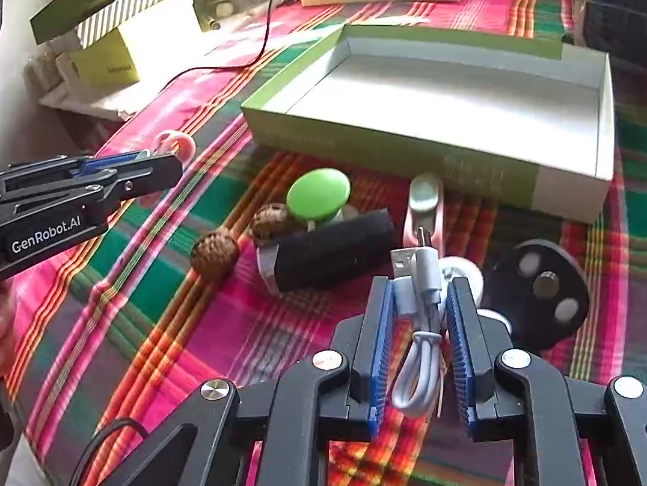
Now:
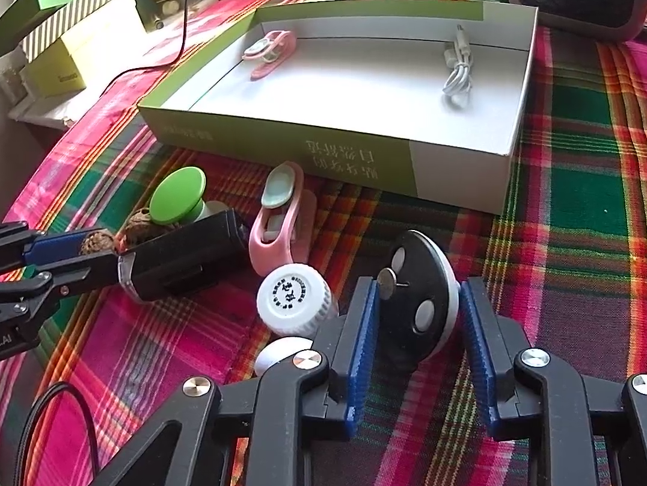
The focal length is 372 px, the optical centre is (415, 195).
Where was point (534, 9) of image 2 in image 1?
[605, 55]
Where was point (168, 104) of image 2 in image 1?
[270, 107]
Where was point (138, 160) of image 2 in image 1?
[231, 158]
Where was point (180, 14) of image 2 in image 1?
[235, 17]
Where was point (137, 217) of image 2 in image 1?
[269, 213]
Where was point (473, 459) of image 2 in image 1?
hidden
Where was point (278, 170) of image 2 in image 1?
[420, 179]
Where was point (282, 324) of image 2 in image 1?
hidden
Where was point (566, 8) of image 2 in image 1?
[625, 53]
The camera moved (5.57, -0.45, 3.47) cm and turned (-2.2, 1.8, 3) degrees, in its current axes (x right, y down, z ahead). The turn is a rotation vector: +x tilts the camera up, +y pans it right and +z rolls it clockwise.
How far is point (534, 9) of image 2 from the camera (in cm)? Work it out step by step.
In image 1: (605, 55)
Lens distortion: too large to triangulate
Depth by eye ≈ 21.2 cm
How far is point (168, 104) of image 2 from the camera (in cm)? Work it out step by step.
In image 1: (270, 107)
Lens distortion: too large to triangulate
Depth by eye ≈ 22.2 cm
